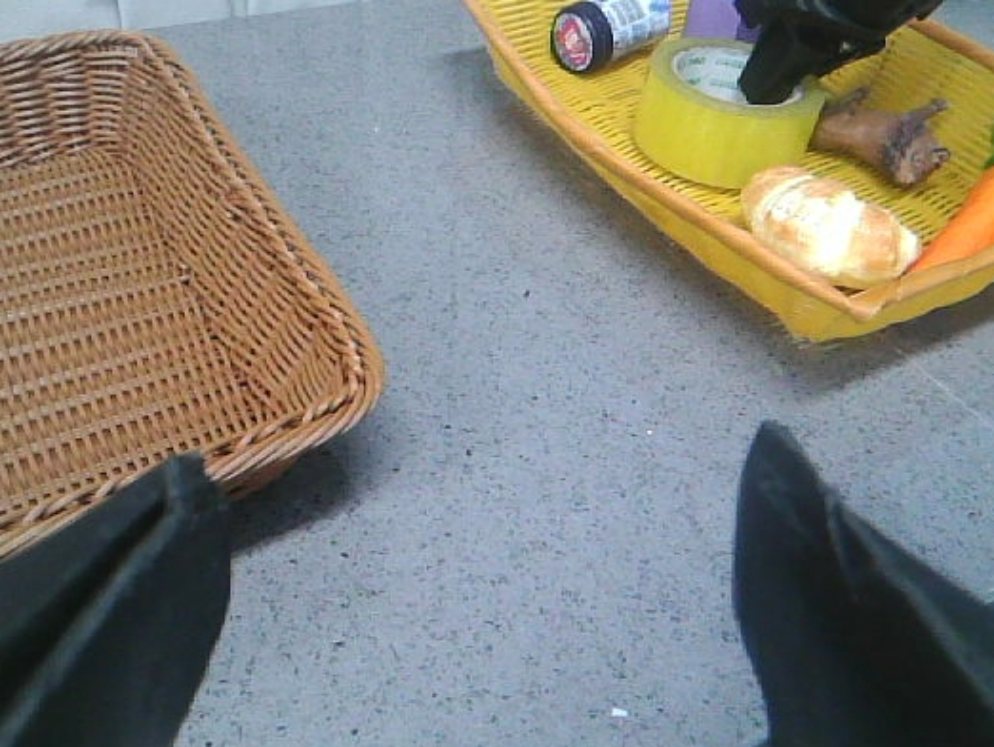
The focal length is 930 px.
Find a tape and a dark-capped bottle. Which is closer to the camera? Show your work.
Tape: at (703, 119), depth ~ 55.1 cm
Dark-capped bottle: at (610, 23), depth ~ 64.9 cm
Compare the depths: 55.1 < 64.9
Closer to the camera: tape
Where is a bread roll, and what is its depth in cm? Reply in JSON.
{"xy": [829, 223], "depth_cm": 47.1}
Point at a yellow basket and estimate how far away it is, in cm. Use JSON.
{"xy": [642, 181], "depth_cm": 47.8}
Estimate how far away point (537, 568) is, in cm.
36.8
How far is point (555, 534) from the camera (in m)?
0.38
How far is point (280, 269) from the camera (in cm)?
40.5
